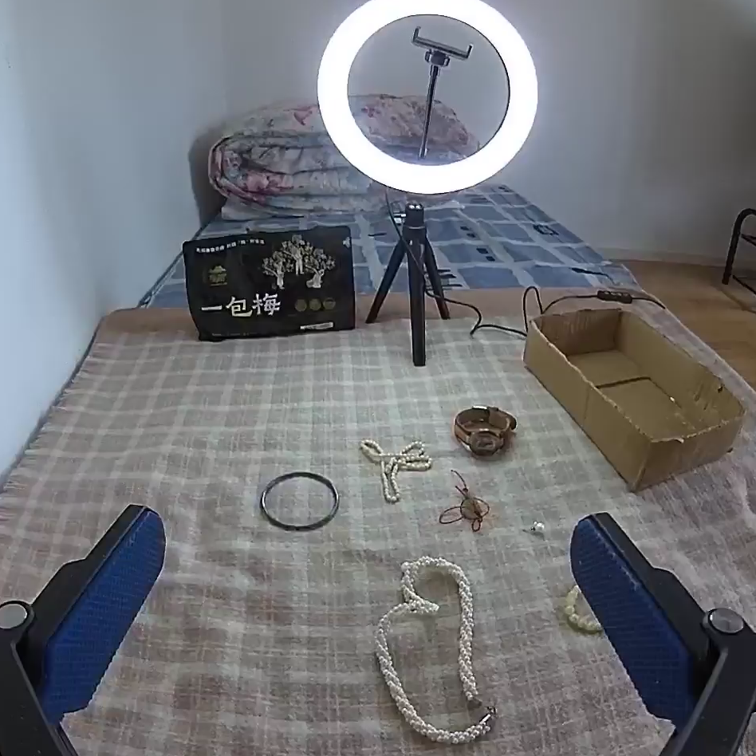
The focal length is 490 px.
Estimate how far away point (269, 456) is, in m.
0.491
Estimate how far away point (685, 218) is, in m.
1.851
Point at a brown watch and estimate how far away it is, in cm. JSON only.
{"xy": [482, 429], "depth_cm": 51.8}
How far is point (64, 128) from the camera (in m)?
0.553
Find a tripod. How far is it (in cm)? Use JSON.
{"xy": [411, 250], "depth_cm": 62.6}
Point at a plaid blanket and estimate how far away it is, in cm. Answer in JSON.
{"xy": [243, 702], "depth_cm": 27.5}
